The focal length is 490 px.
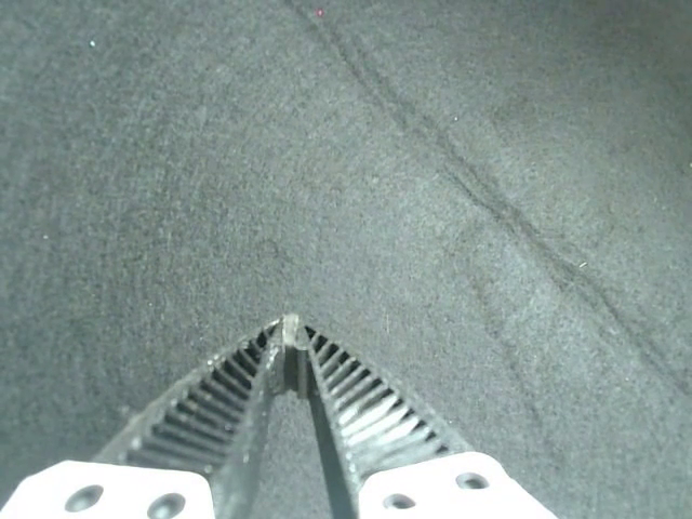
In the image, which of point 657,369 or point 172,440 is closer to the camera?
point 172,440

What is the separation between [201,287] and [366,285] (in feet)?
0.170

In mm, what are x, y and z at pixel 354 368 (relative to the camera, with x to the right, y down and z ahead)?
(4, 25, 107)

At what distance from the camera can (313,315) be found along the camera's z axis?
0.153m

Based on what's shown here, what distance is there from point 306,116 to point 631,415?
0.503 ft

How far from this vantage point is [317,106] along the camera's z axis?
0.179 meters

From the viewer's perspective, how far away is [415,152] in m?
0.183

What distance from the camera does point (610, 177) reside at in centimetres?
20.1

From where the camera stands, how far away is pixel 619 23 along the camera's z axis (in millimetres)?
235

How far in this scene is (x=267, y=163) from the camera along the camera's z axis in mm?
167

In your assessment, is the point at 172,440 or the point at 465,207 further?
the point at 465,207

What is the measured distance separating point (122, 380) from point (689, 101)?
0.265 m

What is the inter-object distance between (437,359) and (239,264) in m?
0.070

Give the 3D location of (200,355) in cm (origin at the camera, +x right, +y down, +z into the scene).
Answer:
(-3.9, 3.0, 14.2)

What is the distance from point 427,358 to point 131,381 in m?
0.088

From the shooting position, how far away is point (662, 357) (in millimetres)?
179

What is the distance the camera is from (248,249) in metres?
0.156

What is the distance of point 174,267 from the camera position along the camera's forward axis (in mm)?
148

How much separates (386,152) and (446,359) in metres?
0.076

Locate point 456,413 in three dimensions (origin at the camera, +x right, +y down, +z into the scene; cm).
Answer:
(3.7, 5.1, 15.4)
